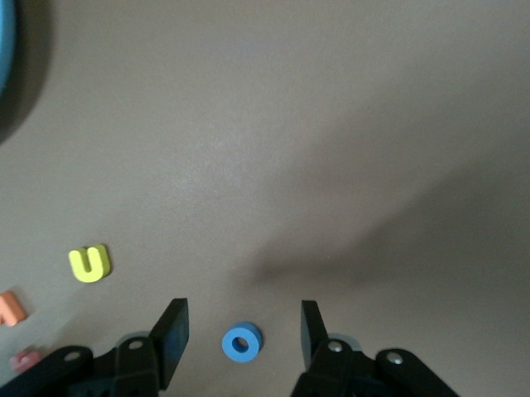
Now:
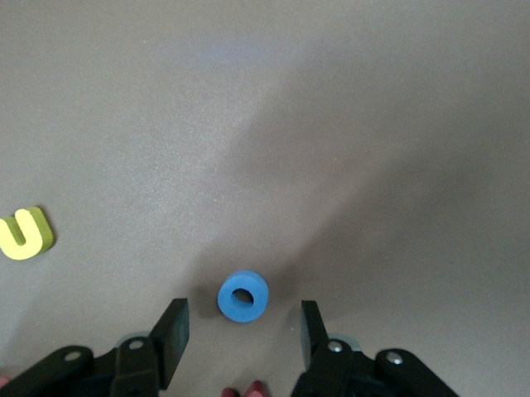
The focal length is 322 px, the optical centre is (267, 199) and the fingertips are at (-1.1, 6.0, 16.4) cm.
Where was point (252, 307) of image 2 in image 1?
[247, 352]
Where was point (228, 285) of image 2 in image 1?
[230, 333]
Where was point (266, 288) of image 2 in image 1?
[258, 339]
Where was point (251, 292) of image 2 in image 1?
[247, 341]
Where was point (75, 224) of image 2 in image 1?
[128, 258]
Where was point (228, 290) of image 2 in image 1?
[231, 337]
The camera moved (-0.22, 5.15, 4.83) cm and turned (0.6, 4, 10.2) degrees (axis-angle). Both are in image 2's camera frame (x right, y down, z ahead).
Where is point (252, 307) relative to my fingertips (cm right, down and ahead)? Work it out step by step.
Same point in image 1: (247, 352)
Lens distortion: small
Corrected for the turn = (247, 352) rotated by (-0.6, -4, -10.2) degrees = (252, 360)
Parallax in y = 360 - 307 = 53 px
Pixels from centre = 360 - 199 = 161 px
Depth = (focal length · move down - pixels from centre · move ahead) / parallax = (322 · 5.15 - 161 · 4.83) / 53 = (1658.3 - 777.63) / 53 = 880.67 / 53 = 16.6 cm
Right of the camera = (x - centre x) · depth / focal length = (252 - 267) · 16.6 / 322 = -0.8 cm
Down from the camera = (y - centre y) · depth / focal length = (307 - 199) · 16.6 / 322 = 5.6 cm
From the fingertips = (right, down, depth) - fingertips = (-0.8, 5.6, 16.6) - (-1.1, 6.0, 16.4) = (0.3, -0.4, 0.2) cm
Would closing now pinch that exact spot? yes
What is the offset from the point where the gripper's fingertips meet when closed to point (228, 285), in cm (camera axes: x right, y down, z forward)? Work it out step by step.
Same point in image 1: (230, 333)
Lens distortion: small
Corrected for the turn = (230, 333) rotated by (-0.6, -4, -10.2) degrees = (232, 345)
Parallax in y = 345 - 285 = 60 px
Pixels from centre = 345 - 199 = 146 px
Depth = (focal length · move down - pixels from centre · move ahead) / parallax = (322 · 5.15 - 146 · 4.83) / 60 = (1658.3 - 705.18) / 60 = 953.12 / 60 = 15.9 cm
Right of the camera = (x - centre x) · depth / focal length = (228 - 267) · 15.9 / 322 = -1.9 cm
Down from the camera = (y - centre y) · depth / focal length = (285 - 199) · 15.9 / 322 = 4.2 cm
From the fingertips = (right, down, depth) - fingertips = (-1.9, 4.2, 15.9) - (-1.1, 6.0, 16.4) = (-0.8, -1.8, -0.5) cm
Would closing now pinch that exact spot? maybe
